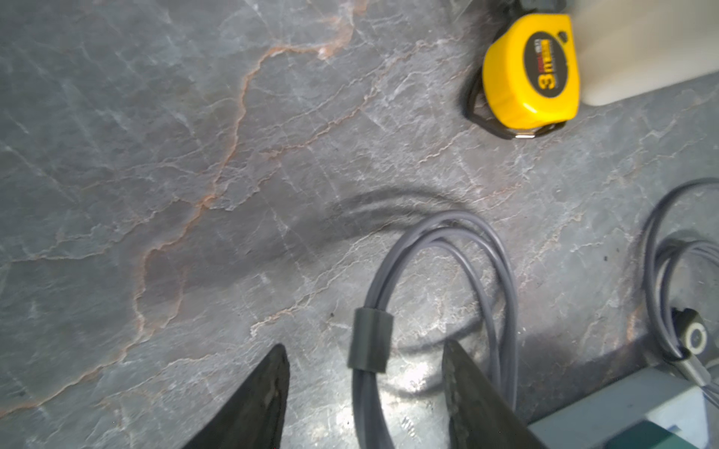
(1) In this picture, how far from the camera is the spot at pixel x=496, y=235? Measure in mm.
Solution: 161
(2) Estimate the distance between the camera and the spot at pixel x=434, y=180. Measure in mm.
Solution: 154
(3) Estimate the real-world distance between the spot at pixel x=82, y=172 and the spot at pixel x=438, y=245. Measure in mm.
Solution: 182
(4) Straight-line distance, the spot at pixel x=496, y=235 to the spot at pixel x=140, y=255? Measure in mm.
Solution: 196
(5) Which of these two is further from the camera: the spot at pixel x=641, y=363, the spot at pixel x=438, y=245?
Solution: spot at pixel x=641, y=363
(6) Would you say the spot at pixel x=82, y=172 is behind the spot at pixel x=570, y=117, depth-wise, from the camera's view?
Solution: no
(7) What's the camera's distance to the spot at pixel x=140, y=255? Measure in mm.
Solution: 120
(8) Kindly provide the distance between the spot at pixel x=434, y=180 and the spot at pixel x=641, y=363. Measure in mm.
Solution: 219
